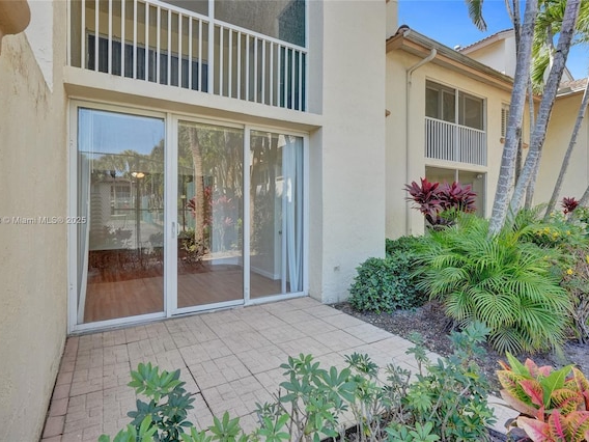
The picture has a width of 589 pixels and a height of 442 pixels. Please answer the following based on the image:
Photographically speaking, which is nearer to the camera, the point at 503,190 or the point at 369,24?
the point at 503,190

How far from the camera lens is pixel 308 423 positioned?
4.82 feet

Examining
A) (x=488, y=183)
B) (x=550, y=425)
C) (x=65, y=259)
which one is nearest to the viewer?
(x=550, y=425)

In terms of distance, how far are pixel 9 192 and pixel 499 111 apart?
1163 cm

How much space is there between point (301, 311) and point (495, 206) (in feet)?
10.7

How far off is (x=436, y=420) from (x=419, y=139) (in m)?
7.26

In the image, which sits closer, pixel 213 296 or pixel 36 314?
pixel 36 314

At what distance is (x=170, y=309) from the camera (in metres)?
4.38

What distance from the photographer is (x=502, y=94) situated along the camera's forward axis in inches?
382

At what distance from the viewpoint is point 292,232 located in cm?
547

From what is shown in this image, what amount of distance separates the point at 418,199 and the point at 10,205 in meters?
5.76

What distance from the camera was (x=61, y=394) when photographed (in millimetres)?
2630

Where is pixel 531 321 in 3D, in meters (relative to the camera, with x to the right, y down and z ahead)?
(2.63, 1.11, 3.54)

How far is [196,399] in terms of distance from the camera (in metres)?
2.59

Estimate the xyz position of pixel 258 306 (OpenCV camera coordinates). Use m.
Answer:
(-0.58, 1.38, 4.98)

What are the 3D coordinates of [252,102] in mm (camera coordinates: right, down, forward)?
(-656, -1832, 4775)

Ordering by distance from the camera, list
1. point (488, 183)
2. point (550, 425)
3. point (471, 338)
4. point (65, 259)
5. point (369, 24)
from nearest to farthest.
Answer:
point (550, 425)
point (471, 338)
point (65, 259)
point (369, 24)
point (488, 183)

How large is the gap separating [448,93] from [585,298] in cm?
657

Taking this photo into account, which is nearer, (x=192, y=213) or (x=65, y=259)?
(x=65, y=259)

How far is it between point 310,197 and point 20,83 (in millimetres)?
4181

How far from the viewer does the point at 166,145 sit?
14.1ft

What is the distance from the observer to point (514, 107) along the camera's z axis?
4.60m

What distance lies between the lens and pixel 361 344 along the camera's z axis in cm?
375
